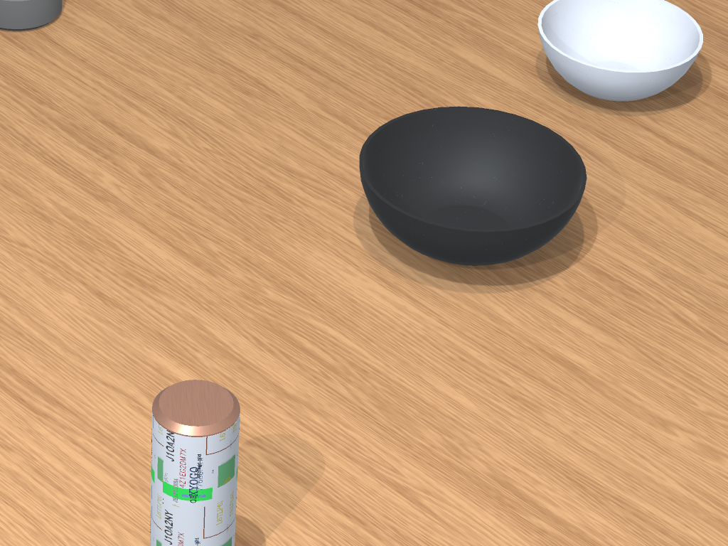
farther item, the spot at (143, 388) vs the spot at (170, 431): spot at (143, 388)
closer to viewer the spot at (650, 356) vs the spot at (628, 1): spot at (650, 356)
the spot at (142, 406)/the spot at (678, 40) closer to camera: spot at (142, 406)
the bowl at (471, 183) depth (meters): 1.92
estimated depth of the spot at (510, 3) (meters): 2.18
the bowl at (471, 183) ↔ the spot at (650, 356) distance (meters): 0.23
